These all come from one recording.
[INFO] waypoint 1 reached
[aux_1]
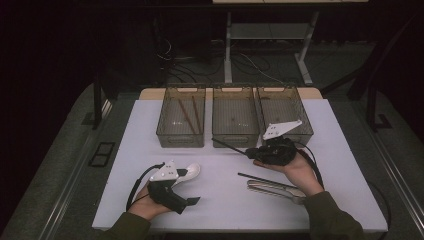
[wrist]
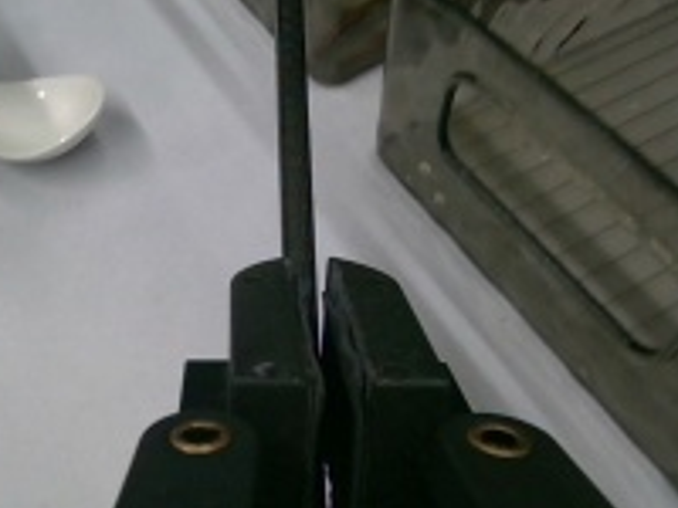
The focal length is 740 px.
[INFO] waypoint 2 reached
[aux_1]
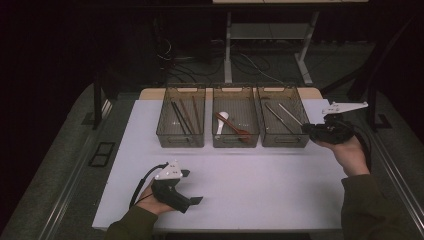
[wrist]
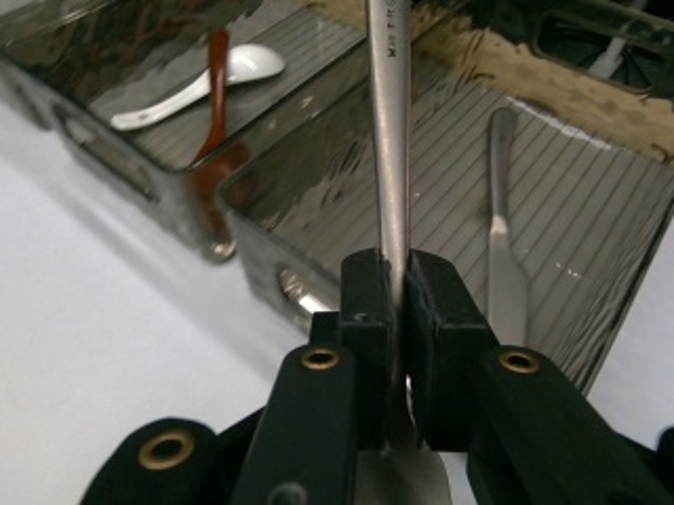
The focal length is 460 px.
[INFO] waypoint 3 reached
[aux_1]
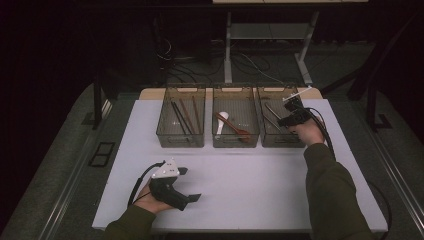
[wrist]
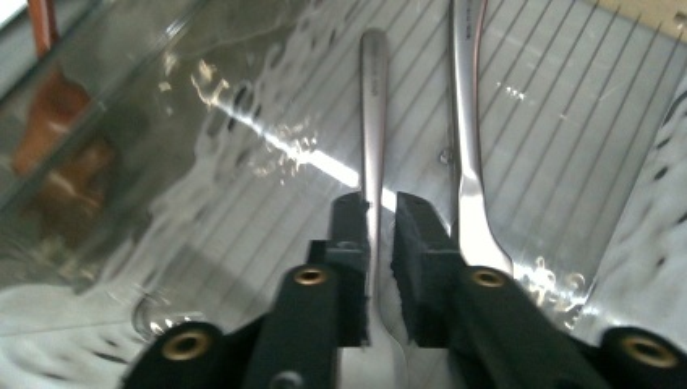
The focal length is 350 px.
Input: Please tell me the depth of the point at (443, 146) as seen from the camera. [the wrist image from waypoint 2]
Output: Around 31.0 centimeters.
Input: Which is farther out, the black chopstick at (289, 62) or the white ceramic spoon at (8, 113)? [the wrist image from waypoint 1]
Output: The white ceramic spoon.
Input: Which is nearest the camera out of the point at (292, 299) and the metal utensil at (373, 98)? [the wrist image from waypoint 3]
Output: The point at (292, 299).
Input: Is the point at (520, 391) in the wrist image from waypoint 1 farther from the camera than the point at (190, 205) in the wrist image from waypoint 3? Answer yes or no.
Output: Yes.
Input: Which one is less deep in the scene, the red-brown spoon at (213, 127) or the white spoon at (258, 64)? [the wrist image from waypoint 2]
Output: The red-brown spoon.
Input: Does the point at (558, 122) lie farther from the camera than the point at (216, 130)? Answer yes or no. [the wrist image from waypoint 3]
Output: Yes.
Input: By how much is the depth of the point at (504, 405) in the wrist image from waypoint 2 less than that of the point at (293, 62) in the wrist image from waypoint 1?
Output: 7.9 centimeters.
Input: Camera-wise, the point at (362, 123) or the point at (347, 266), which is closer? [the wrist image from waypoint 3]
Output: The point at (347, 266).
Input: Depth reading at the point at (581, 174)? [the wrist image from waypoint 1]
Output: Around 17.5 centimeters.
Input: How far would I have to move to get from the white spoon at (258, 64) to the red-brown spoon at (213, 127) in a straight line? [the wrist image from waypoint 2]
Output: Around 7.9 centimeters.
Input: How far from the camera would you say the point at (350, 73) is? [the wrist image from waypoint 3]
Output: Around 16.5 centimeters.
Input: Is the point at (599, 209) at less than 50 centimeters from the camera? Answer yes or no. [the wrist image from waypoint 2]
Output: Yes.
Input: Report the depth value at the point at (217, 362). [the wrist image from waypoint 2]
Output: Around 22.9 centimeters.
